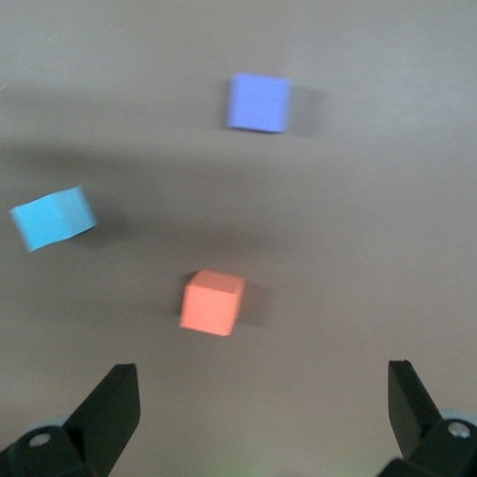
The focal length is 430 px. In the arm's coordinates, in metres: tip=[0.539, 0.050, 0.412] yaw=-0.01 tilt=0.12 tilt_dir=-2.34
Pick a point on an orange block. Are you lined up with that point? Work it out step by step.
Orange block: pixel (214, 292)
Spot straight below the gripper: (305, 197)
Error right in the image ≈ -0.114 m
Error up in the image ≈ -0.114 m
Image right, in the arm's axes = (cos(yaw), sin(yaw)) = (cos(-0.01), sin(-0.01)) = (1.000, -0.010)
Image up, in the arm's axes = (-sin(yaw), cos(yaw)) = (0.010, 1.000)
Move = error right · image right + error up · image up = -0.114 · (1.000, -0.010) + (-0.114) · (0.010, 1.000) = (-0.115, -0.113) m
Target = tip + move = (0.539, 0.050) + (-0.115, -0.113) = (0.424, -0.063) m
Distance to move = √((-0.115)² + (-0.113)²) = 0.161 m
Lined up (within 0.02 m)? 0.161 ≥ 0.02, so no
